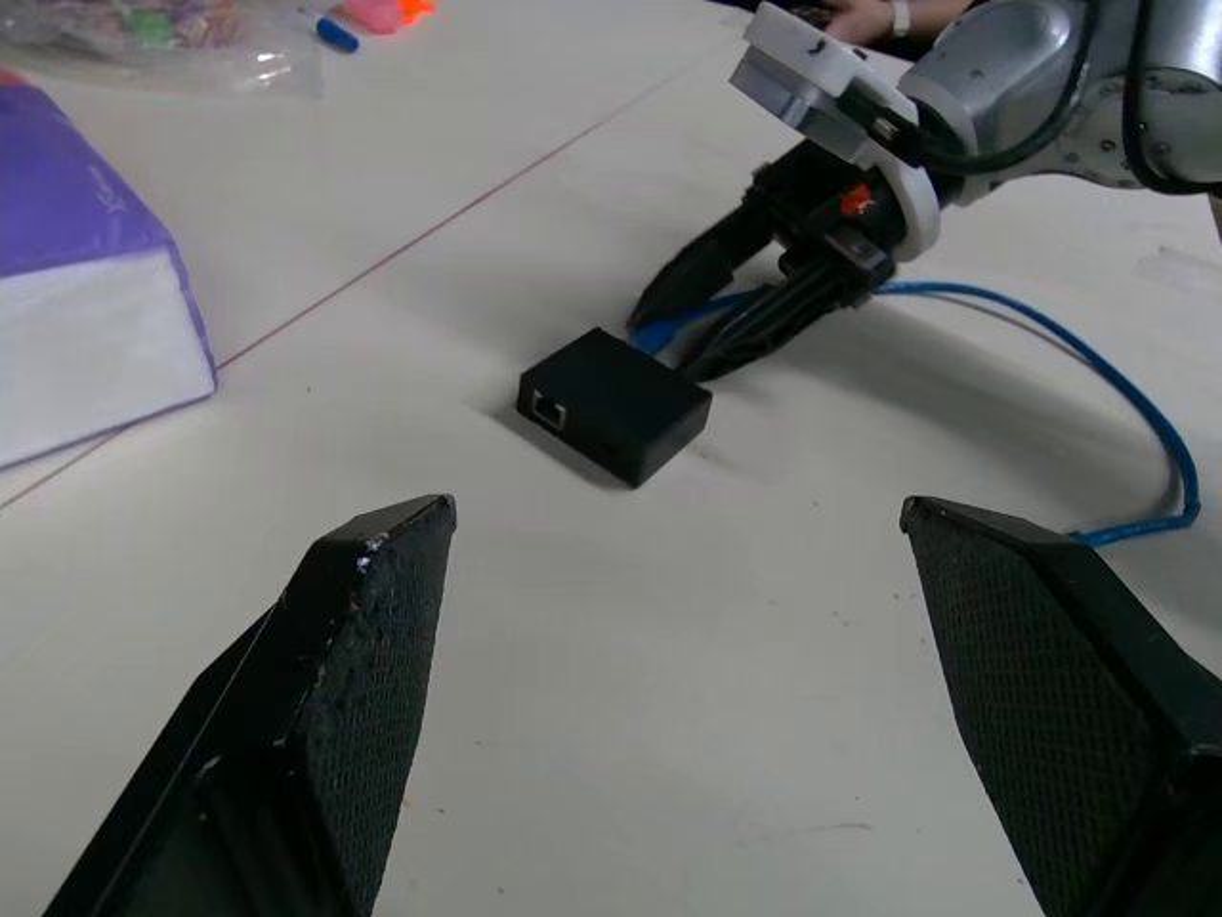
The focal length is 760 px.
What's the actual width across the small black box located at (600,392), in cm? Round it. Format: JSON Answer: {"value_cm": 6}
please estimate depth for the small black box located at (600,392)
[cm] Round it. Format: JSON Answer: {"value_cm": 26}
